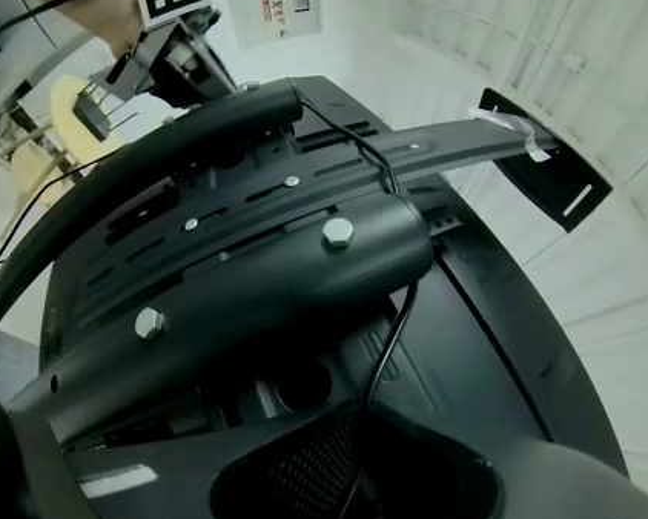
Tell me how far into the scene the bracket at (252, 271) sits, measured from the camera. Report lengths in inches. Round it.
4 inches from the camera.
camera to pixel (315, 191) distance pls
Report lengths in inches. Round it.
Somewhere near 7 inches.
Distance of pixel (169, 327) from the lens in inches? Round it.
I'd say 4 inches.
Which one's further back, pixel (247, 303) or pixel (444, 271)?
Pixel (444, 271), I'd say.
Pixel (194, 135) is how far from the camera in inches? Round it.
The camera is 8 inches from pixel (194, 135).
